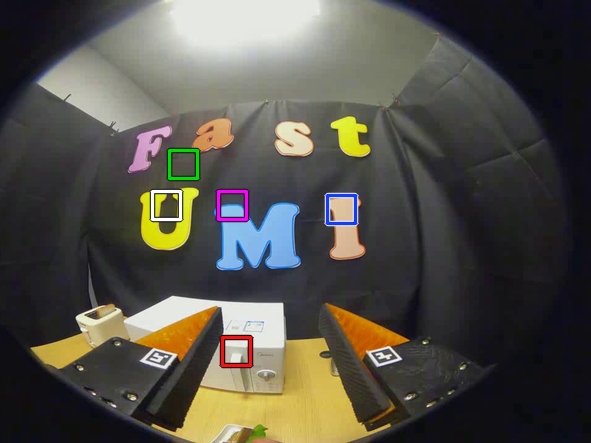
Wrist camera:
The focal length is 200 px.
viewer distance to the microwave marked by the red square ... 11.9 inches
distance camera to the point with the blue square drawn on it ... 31.7 inches
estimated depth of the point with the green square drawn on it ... 31.9 inches
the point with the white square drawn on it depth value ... 30.1 inches
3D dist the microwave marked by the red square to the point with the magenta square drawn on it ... 24.4 inches
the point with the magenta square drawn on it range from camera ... 30.7 inches
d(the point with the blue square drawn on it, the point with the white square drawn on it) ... 30.0 inches
